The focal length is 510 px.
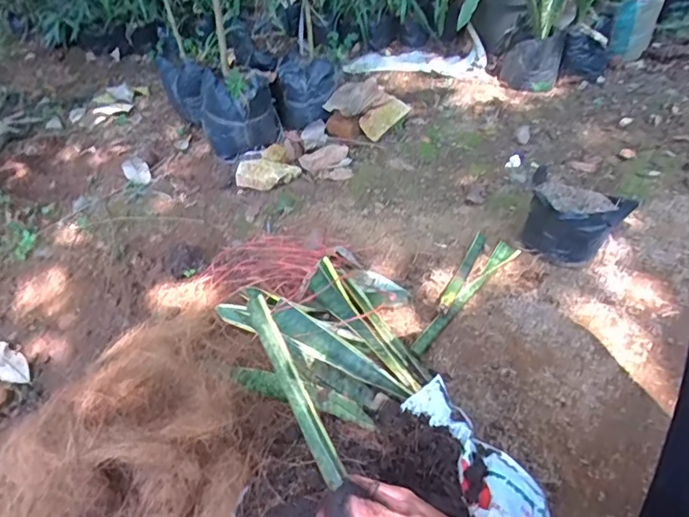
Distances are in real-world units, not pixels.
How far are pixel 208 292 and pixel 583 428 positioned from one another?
65.6 centimetres

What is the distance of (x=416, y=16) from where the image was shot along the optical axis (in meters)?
1.476

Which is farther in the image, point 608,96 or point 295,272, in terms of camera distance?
point 608,96

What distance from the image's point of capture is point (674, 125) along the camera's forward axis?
1.137 metres

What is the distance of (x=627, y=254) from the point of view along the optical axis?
0.914 meters

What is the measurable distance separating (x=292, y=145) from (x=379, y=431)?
811mm

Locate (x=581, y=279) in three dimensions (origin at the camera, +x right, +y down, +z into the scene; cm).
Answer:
(40.7, 3.6, 88.1)

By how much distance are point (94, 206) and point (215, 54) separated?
1.557 ft

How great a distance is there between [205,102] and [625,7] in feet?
3.533

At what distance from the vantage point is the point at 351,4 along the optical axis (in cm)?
154.9

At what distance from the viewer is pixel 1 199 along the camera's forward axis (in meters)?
1.176

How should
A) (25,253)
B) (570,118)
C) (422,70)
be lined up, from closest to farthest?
(25,253) < (570,118) < (422,70)

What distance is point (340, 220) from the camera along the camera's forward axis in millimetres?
1066

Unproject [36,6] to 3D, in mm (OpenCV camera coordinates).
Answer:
(-1131, -925, 1886)

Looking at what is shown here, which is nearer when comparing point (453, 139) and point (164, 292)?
point (164, 292)

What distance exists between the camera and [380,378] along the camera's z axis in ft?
2.468

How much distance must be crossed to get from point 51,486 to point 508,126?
1103 mm

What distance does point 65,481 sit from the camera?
1.838 ft

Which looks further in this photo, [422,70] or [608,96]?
[422,70]

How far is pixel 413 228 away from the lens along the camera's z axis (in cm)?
101.5

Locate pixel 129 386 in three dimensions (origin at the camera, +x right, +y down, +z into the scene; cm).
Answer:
(-26.3, 15.7, 62.6)

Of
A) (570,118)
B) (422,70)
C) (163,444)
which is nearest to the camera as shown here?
(163,444)

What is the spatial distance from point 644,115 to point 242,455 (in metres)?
1.159
